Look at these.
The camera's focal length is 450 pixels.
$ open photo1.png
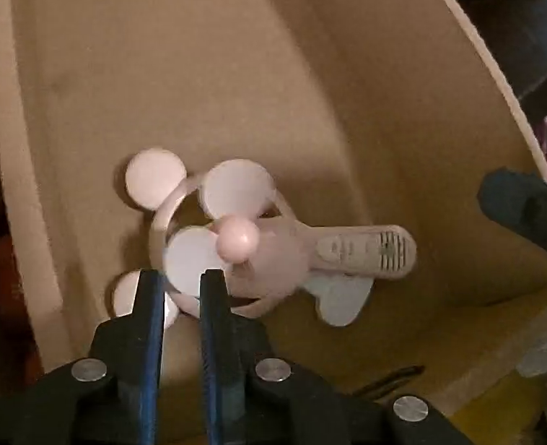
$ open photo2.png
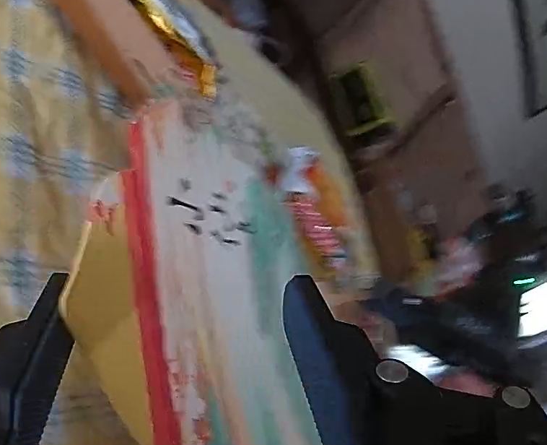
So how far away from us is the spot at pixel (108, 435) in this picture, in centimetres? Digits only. 13.9
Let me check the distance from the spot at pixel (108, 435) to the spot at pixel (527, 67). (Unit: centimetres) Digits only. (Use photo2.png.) 228.5
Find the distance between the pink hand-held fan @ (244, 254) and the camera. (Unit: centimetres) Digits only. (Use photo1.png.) 21.8
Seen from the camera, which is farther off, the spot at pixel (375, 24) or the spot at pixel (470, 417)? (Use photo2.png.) spot at pixel (375, 24)
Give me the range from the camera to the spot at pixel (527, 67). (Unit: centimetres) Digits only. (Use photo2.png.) 182.9
